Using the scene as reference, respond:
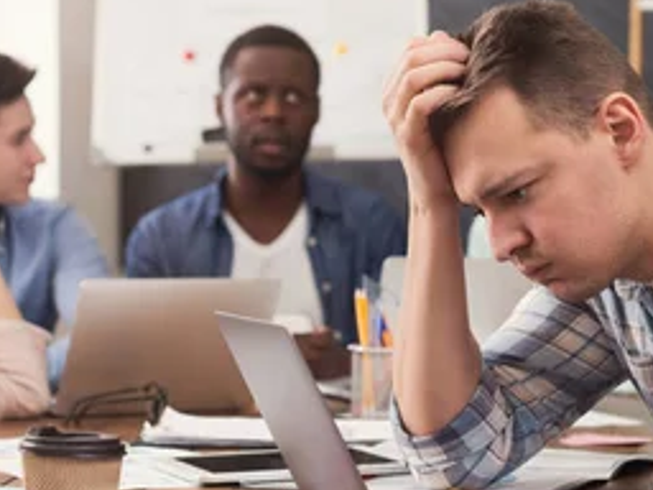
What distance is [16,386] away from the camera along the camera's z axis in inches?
102

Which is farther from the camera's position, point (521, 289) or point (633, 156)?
point (521, 289)

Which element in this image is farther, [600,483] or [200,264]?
[200,264]

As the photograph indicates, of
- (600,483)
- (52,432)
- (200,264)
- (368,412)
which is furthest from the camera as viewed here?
(200,264)

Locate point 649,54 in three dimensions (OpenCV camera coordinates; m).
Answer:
(0.83, -0.49, 4.80)

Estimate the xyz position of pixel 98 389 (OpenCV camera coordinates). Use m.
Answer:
(-0.32, 0.20, 2.63)

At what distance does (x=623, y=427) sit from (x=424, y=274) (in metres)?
0.70

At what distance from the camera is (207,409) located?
8.79 ft

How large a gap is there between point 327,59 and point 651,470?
109 inches

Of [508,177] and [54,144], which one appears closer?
[508,177]

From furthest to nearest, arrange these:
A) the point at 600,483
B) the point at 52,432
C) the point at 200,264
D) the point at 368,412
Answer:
the point at 200,264 → the point at 368,412 → the point at 600,483 → the point at 52,432

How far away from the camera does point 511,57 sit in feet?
5.31

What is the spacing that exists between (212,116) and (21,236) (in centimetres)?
93

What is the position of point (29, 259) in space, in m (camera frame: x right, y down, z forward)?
(-0.61, 0.03, 3.83)

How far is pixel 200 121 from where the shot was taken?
15.3 ft

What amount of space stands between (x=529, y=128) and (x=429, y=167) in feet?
0.60

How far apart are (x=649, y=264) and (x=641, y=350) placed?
0.36 feet

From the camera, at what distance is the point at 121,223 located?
511 cm

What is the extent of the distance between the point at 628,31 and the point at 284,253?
1230 mm

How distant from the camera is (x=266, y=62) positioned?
4.19 meters

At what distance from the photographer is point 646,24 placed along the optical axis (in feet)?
15.8

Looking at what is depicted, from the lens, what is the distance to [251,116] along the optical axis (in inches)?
163

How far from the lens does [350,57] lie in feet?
15.2
